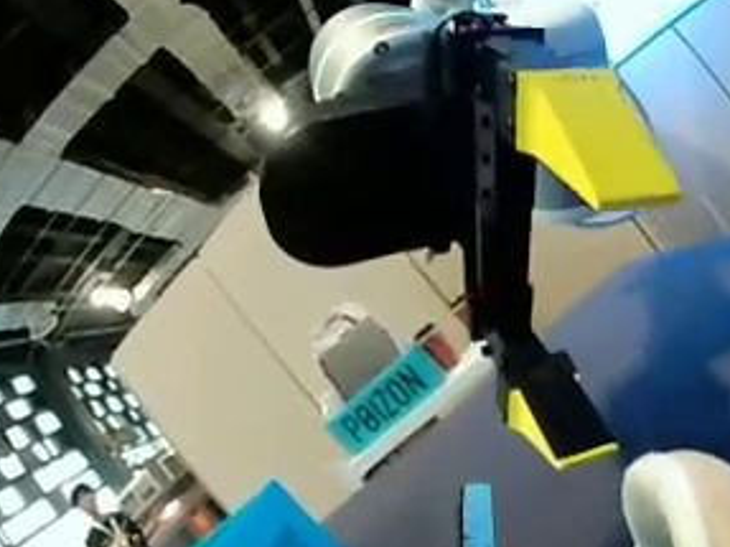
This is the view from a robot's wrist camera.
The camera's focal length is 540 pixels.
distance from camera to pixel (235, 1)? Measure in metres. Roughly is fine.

5.09 metres.

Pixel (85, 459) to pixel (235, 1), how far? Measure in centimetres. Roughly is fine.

631 centimetres.

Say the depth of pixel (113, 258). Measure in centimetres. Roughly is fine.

737 centimetres.

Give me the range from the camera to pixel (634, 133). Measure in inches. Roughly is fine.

4 inches.

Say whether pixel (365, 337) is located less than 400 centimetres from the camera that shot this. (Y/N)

Y.

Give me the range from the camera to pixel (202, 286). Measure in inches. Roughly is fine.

101 inches.

